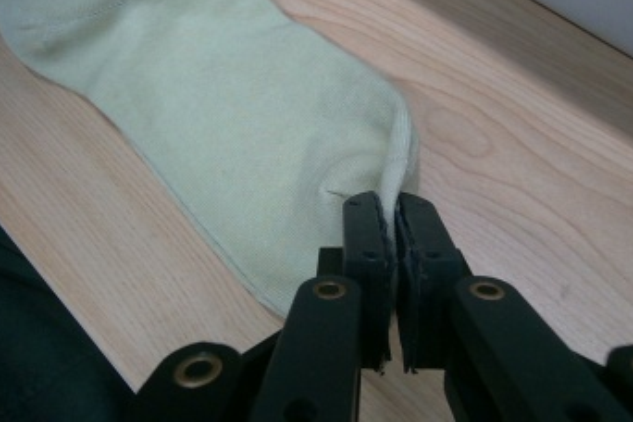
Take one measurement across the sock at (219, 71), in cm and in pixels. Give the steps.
True span ≈ 7.5 cm
Edge pixels: (139, 152), (281, 11)
Span in pixels = √((281 − 139)² + (152 − 11)²) = 200 px
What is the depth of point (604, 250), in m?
0.120
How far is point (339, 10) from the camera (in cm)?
15.7
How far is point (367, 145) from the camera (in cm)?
12.2
